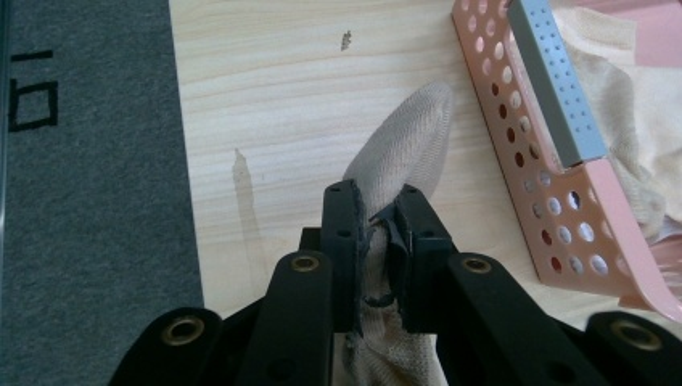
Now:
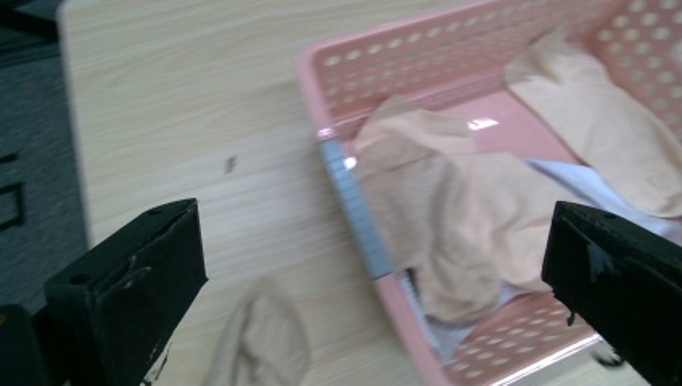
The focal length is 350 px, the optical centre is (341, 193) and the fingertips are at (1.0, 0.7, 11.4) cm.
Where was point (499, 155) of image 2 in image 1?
[673, 71]
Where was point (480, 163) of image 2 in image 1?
[648, 77]
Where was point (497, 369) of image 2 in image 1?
out of view
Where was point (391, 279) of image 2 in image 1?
[606, 163]
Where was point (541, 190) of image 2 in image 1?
out of view
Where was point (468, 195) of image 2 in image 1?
[635, 111]
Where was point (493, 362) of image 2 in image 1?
out of view
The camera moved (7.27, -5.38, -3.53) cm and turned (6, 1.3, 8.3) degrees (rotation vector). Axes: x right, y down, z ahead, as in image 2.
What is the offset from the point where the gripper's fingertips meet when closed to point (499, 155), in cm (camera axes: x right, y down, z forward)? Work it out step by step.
Same point in image 1: (673, 71)
Lens distortion: small
Without the rotation = (673, 71) rotated by (-6, -1.3, -8.3) degrees = (630, 70)
Parallax in x = 630 - 499 = 131 px
Pixels from centre = 630 - 341 = 289 px
Depth = (focal length * move right - pixels from centre * move ahead) / parallax = (350 * 7.27 - 289 * (-3.53)) / 131 = (2544.5 - (-1020.17)) / 131 = 3564.67 / 131 = 27.2 cm
Right of the camera = (x - centre x) * depth / focal length = (499 - 341) * 27.2 / 350 = 12.3 cm
Down from the camera = (y - centre y) * depth / focal length = (155 - 193) * 27.2 / 350 = -3.0 cm
Offset = (right, down, depth) - fingertips = (12.3, -3.0, 27.2) - (1.0, 0.7, 11.4) = (11.3, -3.7, 15.8) cm
Is that point where the fingertips would close? no
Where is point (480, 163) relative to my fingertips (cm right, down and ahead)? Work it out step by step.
Same point in image 1: (648, 77)
Lens distortion: small
Without the rotation = (648, 77) rotated by (-6, -1.3, -8.3) degrees = (608, 78)
Parallax in x = 608 - 480 = 128 px
Pixels from centre = 608 - 341 = 267 px
Depth = (focal length * move right - pixels from centre * move ahead) / parallax = (350 * 7.27 - 267 * (-3.53)) / 128 = (2544.5 - (-942.51)) / 128 = 3487.01 / 128 = 27.2 cm
Right of the camera = (x - centre x) * depth / focal length = (480 - 341) * 27.2 / 350 = 10.8 cm
Down from the camera = (y - centre y) * depth / focal length = (163 - 193) * 27.2 / 350 = -2.3 cm
Offset = (right, down, depth) - fingertips = (10.8, -2.3, 27.2) - (1.0, 0.7, 11.4) = (9.8, -3.0, 15.8) cm
Is that point where the fingertips would close? no
